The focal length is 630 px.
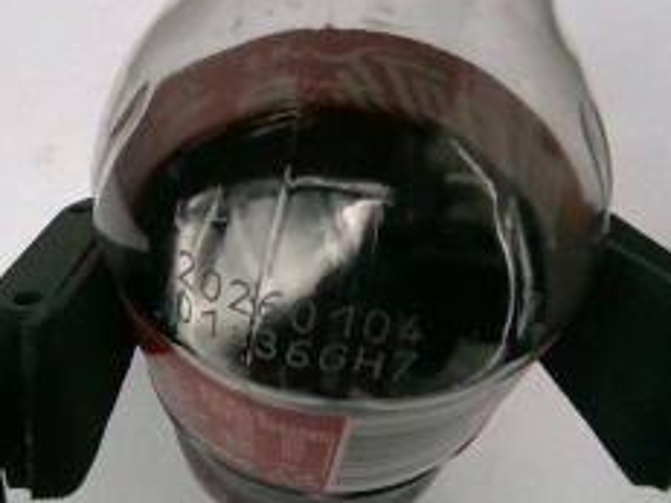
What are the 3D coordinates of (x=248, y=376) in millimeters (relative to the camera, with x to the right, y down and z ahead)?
(-10, 14, 72)

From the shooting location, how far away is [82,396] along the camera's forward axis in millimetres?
80

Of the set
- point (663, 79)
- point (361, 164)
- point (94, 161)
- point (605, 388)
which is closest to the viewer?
point (361, 164)

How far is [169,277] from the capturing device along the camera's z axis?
0.240 feet

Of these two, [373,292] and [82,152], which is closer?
[373,292]

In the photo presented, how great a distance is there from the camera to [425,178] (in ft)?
0.23

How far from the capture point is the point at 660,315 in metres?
0.08

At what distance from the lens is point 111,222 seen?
3.11 inches

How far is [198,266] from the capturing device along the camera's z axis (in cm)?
7.1

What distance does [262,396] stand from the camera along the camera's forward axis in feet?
0.24

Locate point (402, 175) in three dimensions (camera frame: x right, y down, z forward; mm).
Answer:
(7, -8, 68)

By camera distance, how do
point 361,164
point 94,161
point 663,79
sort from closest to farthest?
1. point 361,164
2. point 94,161
3. point 663,79

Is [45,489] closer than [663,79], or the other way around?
[45,489]

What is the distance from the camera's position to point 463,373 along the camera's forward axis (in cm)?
7.4

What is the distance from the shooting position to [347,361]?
0.07 m

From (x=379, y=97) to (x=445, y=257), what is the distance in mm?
19

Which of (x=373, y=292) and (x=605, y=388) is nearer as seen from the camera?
(x=373, y=292)

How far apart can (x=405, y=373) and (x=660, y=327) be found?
3.6cm

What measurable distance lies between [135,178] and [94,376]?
0.03 metres

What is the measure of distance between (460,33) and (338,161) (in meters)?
0.02

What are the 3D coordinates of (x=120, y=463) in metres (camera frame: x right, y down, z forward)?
(-0.066, 0.065, 0.189)

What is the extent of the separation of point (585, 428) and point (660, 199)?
118 millimetres
